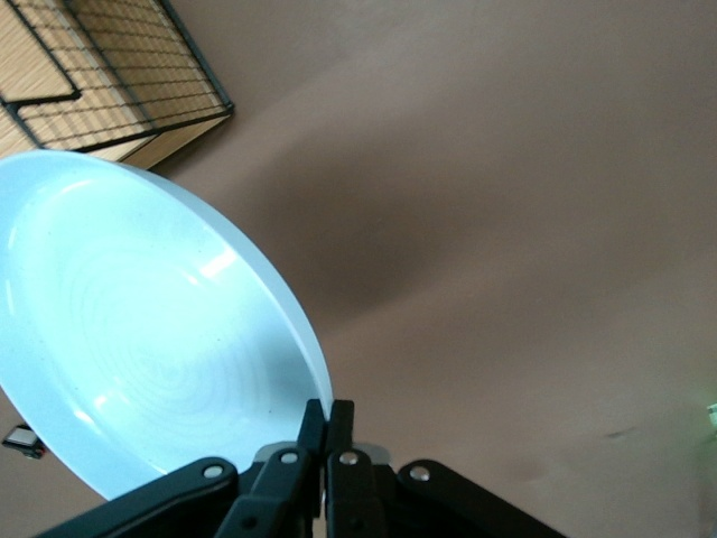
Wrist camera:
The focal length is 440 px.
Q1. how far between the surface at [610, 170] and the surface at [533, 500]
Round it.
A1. approx 0.49 m

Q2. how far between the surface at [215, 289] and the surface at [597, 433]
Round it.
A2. approx 0.60 m

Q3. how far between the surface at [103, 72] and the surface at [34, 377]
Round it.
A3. approx 0.21 m

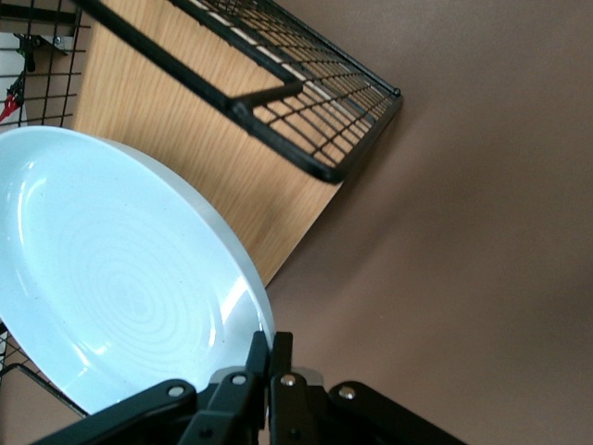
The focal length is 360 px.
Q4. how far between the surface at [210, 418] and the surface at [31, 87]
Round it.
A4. approx 0.48 m

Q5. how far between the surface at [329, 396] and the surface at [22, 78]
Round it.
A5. approx 0.48 m

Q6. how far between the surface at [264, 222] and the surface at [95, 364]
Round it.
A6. approx 0.13 m

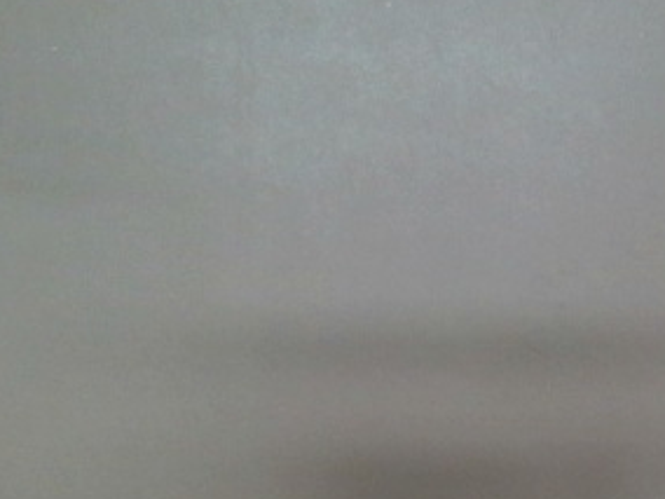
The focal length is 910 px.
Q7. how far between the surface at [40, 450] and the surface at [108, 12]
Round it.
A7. approx 0.27 m

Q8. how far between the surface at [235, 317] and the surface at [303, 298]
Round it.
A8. approx 0.04 m

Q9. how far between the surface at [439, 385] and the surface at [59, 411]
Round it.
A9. approx 0.24 m

